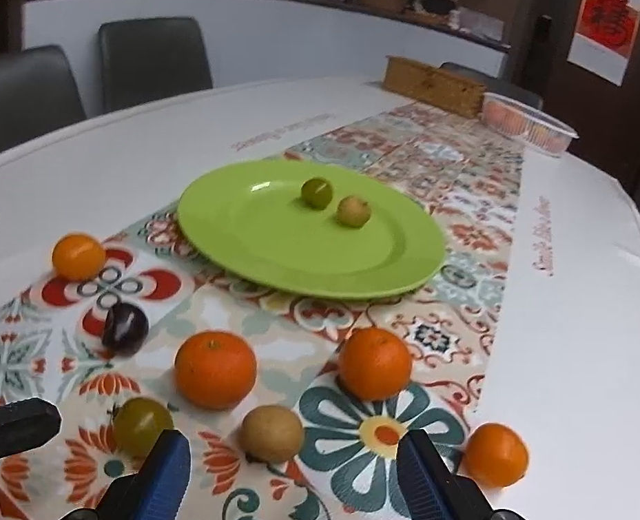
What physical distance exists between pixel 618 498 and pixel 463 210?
1.146 ft

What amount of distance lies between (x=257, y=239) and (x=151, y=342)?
0.417 ft

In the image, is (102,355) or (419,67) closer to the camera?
(102,355)

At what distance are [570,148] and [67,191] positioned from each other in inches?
96.69

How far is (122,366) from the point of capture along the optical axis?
0.209 meters

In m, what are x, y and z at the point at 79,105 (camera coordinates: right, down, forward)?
(-0.543, -0.381, 0.828)

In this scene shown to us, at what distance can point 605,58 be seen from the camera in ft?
5.731

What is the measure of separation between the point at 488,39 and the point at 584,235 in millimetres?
1741

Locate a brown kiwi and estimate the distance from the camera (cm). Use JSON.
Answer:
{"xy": [271, 432], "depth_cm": 17.0}

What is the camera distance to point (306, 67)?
6.403 ft

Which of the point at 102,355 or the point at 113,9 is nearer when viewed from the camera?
the point at 102,355

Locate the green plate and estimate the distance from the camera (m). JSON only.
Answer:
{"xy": [260, 242], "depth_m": 0.325}

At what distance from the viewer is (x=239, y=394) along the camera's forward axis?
0.626 feet

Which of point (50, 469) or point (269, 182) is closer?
point (50, 469)

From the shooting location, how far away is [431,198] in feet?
1.565

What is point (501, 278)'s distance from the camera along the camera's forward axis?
0.360 m

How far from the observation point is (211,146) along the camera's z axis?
0.502 m

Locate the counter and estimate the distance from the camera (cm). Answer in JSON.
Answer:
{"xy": [597, 372], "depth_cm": 27.9}

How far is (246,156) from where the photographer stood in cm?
48.6

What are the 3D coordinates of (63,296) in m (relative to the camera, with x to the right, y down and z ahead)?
(-0.169, 0.019, 0.244)
